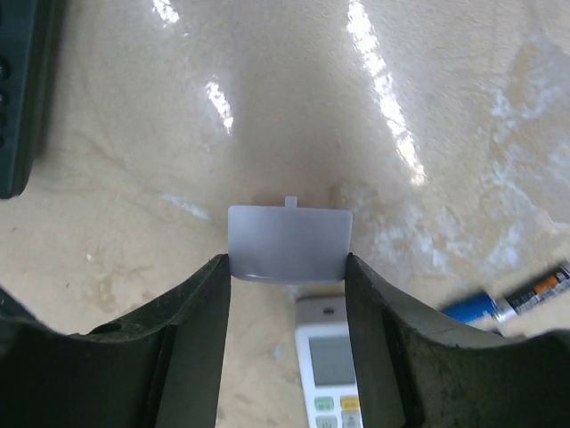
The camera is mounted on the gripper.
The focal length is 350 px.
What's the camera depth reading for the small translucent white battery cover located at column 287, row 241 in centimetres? 13.7
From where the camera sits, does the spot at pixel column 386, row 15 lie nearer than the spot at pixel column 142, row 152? yes
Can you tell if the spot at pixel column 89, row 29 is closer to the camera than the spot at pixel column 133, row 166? yes
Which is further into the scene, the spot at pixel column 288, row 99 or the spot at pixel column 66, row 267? spot at pixel column 66, row 267
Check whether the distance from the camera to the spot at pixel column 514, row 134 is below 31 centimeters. yes
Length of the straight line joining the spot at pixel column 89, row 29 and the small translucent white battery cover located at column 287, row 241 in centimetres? 10.4
